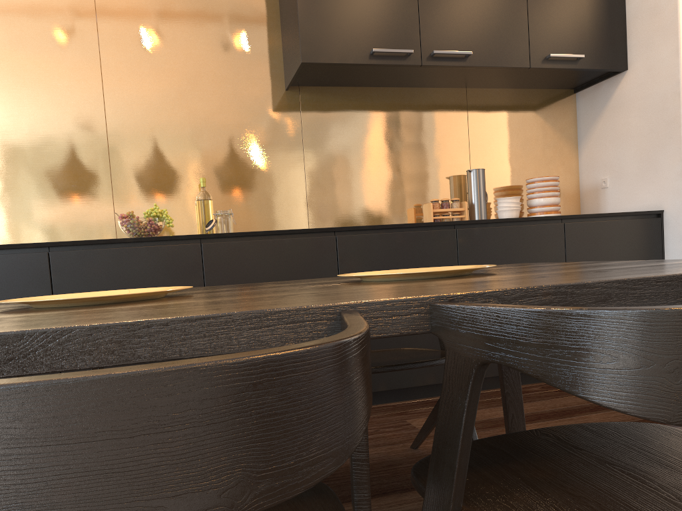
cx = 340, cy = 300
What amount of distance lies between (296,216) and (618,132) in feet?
6.62

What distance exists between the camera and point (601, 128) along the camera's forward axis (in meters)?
3.71

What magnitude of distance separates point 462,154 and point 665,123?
3.69 feet

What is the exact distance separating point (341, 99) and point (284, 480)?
3355mm

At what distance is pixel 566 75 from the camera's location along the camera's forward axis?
3.58 m

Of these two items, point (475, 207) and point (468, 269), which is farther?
point (475, 207)

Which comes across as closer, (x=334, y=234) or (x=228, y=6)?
(x=334, y=234)

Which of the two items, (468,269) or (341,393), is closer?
(341,393)

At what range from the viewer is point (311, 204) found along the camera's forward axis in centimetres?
348

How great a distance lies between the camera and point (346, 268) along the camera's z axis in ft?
9.28

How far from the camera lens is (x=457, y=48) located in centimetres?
317

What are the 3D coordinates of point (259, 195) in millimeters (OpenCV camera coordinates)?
(-471, -600, 3400)

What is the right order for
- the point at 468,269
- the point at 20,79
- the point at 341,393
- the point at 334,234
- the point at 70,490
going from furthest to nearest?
the point at 20,79 > the point at 334,234 > the point at 468,269 > the point at 341,393 > the point at 70,490

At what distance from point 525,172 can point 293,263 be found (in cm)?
191

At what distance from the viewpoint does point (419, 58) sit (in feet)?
10.2

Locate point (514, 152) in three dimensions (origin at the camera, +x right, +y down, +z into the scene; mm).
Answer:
(1124, -958, 3814)

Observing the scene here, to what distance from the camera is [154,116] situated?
3230 millimetres

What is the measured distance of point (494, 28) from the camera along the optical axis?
10.6 feet

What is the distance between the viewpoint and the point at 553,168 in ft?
12.8

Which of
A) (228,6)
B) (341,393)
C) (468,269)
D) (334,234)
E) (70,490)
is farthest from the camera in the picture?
(228,6)

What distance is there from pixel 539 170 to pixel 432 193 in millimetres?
780

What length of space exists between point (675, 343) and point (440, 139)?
3359 millimetres

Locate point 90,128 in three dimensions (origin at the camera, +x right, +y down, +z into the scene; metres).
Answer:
(-1.34, -0.92, 3.15)
